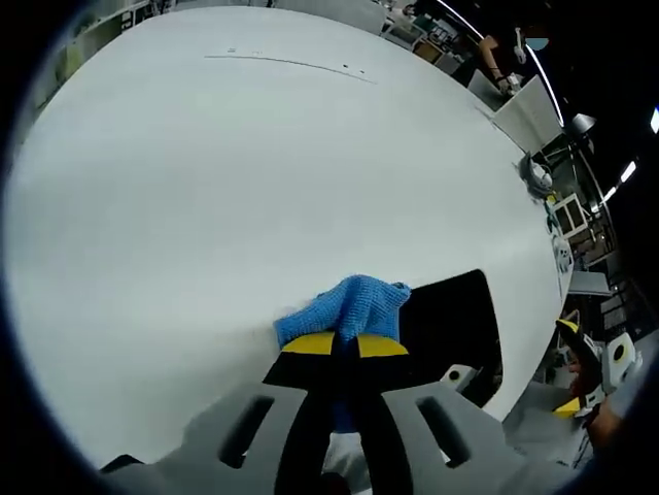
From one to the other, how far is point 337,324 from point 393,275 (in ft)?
0.24

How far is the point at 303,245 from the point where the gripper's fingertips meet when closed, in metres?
0.06

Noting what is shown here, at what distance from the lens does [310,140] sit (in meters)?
0.19

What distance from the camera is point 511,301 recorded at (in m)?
0.24

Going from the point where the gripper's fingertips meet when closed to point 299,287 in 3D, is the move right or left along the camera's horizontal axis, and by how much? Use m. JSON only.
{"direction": "left", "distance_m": 0.023}

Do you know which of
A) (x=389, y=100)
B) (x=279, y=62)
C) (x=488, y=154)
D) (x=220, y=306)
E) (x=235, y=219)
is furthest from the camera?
(x=488, y=154)

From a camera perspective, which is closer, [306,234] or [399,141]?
[306,234]

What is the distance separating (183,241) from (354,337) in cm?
12.2

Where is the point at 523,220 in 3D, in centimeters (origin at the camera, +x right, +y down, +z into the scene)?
(44.9, -5.8, 38.4)

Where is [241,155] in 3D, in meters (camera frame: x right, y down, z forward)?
(-0.080, -0.073, 0.158)

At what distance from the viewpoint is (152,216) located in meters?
0.11

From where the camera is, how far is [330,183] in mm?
181

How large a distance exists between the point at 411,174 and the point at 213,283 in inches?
8.81

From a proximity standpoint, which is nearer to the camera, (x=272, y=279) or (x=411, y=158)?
(x=272, y=279)

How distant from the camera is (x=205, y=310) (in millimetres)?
109

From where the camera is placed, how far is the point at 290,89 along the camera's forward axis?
0.22m

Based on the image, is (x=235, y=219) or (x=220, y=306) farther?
(x=235, y=219)

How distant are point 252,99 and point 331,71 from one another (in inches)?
7.05

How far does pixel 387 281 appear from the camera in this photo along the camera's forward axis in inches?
6.52

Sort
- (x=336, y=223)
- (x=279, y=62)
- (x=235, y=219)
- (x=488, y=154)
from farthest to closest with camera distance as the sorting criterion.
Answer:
1. (x=488, y=154)
2. (x=279, y=62)
3. (x=336, y=223)
4. (x=235, y=219)

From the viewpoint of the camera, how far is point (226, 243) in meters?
0.13

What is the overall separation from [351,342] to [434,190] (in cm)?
20.8

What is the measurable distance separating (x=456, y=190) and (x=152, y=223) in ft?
1.11

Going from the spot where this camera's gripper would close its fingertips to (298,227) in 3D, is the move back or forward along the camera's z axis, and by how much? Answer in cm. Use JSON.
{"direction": "forward", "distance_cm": 3.0}

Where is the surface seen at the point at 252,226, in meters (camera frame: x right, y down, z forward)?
(-0.058, -0.012, 0.141)

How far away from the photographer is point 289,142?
7.16 inches

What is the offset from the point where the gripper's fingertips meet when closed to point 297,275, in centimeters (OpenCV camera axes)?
(-2.4, -3.0, 1.6)
